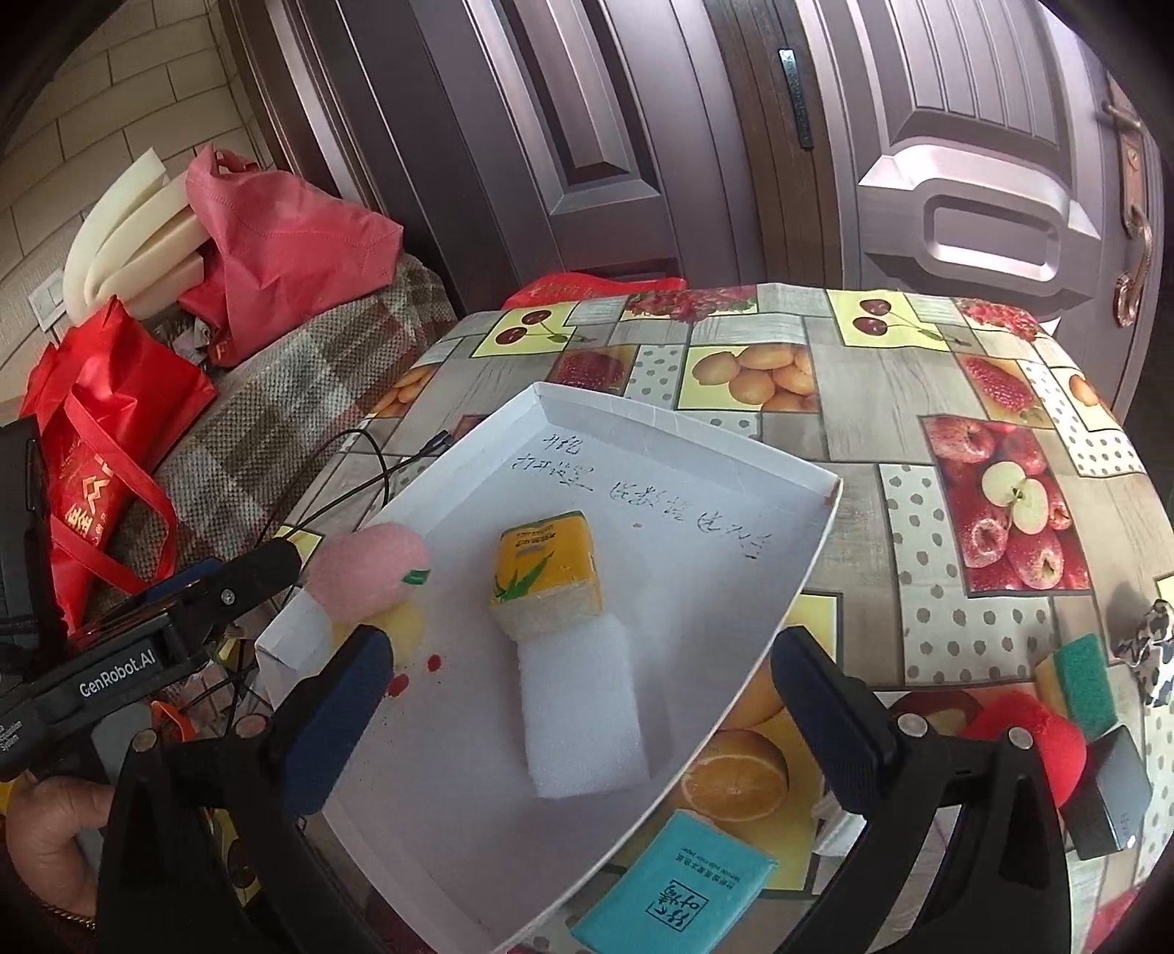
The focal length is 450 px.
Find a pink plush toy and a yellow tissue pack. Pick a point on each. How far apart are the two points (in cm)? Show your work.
Pink plush toy: at (365, 571), depth: about 23.3 cm
Yellow tissue pack: at (544, 581), depth: about 21.9 cm
Offset across the image: about 10.4 cm
Depth offset = 23.3 - 21.9 = 1.4 cm
Distance = sqrt(offset across the image^2 + depth offset^2) = sqrt(10.4^2 + 1.4^2) = 10.5 cm
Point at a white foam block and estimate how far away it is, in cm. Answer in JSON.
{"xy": [585, 743], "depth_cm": 18.4}
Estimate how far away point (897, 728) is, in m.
0.061
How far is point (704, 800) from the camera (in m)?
0.168
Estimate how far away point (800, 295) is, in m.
0.434
